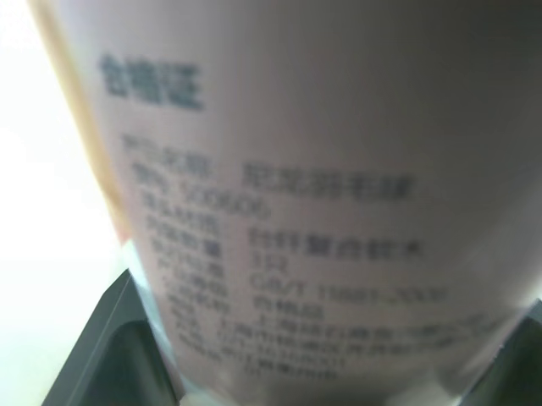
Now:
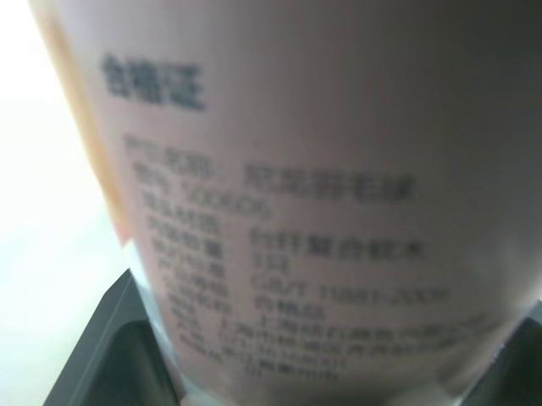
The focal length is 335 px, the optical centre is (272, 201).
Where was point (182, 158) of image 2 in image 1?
moved
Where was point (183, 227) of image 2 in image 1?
moved
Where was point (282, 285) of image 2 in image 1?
moved
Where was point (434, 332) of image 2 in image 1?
on the gripper
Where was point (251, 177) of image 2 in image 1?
moved
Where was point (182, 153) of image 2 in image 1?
moved
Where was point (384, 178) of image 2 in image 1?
moved
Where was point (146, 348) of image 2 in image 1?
on the gripper
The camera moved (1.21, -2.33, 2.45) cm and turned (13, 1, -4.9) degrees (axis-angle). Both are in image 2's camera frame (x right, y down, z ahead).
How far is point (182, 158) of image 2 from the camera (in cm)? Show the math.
Same point in image 1: it moved, so can't triangulate
Estimated depth ≈ 4.7 cm
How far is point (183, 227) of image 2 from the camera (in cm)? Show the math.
Same point in image 1: it moved, so can't triangulate
Estimated depth ≈ 5.2 cm
